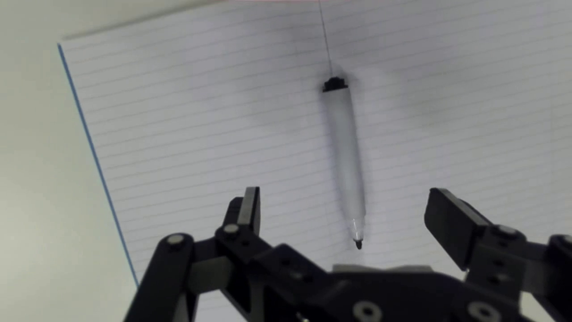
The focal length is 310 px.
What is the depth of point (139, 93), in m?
0.21
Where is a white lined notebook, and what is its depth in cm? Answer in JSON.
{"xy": [197, 81], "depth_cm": 20.8}
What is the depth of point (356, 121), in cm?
21.6
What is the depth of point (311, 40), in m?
0.20
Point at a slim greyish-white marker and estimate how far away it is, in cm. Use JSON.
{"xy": [336, 97], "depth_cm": 20.8}
